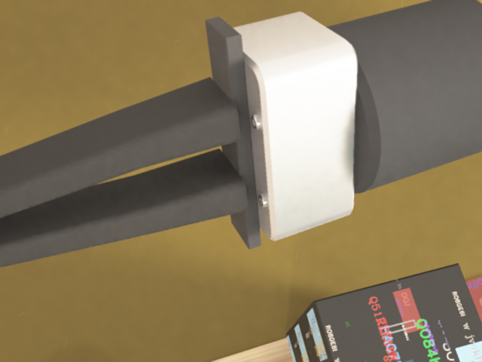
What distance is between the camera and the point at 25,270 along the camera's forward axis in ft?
1.263

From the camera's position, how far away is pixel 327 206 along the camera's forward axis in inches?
8.94

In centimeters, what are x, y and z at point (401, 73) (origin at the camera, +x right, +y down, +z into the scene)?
(5.6, -3.8, 20.5)

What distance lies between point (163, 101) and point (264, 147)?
40 millimetres

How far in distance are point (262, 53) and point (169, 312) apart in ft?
0.747

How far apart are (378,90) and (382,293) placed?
9.2 cm

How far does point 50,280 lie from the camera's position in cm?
38.3

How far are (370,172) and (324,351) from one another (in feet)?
0.276

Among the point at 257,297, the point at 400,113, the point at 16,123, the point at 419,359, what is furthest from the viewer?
the point at 16,123

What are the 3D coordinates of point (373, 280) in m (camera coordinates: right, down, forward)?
(0.088, 0.065, 0.386)

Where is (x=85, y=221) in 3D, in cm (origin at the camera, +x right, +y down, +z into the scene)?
(-5.4, 1.4, 20.3)

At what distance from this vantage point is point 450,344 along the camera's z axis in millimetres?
242

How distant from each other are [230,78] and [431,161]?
0.282 feet

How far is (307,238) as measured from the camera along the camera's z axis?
396 millimetres

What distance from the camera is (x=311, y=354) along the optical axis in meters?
0.286

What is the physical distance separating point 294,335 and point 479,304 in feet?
0.438

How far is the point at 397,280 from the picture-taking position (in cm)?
25.1

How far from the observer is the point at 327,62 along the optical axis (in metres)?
0.193

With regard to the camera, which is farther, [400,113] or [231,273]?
[231,273]

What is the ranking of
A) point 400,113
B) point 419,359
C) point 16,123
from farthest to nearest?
1. point 16,123
2. point 419,359
3. point 400,113

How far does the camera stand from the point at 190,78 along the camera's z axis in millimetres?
437

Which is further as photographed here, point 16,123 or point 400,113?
point 16,123
